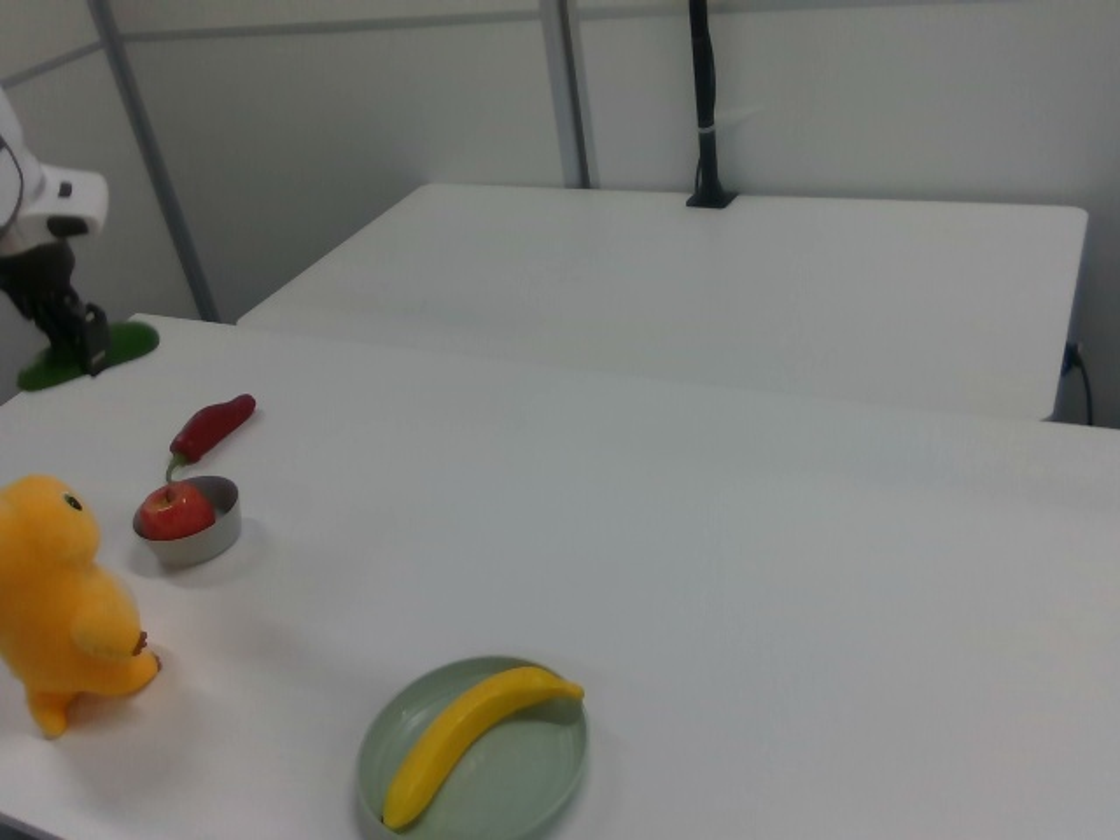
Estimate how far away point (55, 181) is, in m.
0.956
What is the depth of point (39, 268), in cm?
97.5
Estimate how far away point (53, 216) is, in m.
0.935
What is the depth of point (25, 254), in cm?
96.3
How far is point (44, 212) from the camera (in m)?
0.930
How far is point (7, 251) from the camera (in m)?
0.941
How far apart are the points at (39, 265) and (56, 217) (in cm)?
6.1
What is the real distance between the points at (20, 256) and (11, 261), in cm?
0.9
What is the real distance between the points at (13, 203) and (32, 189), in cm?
7.3
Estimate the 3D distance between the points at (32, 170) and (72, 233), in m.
0.061
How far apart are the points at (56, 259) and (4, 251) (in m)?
0.052
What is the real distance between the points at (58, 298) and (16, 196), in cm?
15.6
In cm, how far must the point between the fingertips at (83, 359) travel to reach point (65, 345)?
2.4
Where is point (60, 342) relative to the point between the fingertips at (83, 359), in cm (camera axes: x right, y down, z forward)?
-2.1, -1.8, -0.6
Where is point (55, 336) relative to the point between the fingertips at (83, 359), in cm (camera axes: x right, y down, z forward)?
-2.3, -2.3, -1.4
